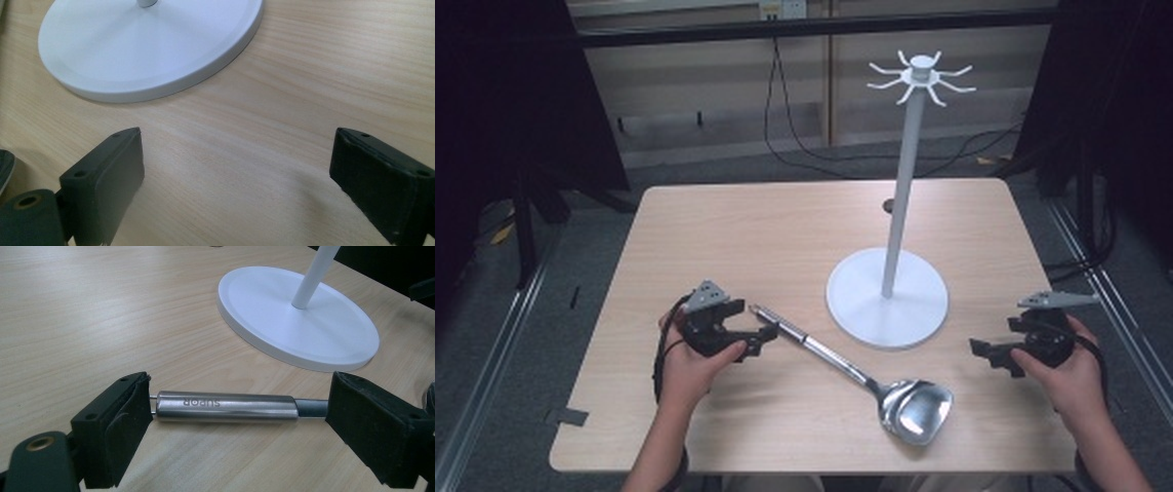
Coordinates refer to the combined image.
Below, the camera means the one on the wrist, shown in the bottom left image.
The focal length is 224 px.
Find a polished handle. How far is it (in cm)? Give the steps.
Location: (226, 405)
Edge pixels: (240, 421), (241, 393)
Apparent span = sqrt((241 - 240)^2 + (421 - 393)^2) = 28 px
Actual span ≈ 2.0 cm
Depth = focal length * actual span / apparent span = 224 * 2.0 / 28 = 16.0 cm
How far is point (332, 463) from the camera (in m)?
0.157
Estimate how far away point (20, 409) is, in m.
0.140
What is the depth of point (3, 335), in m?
0.176
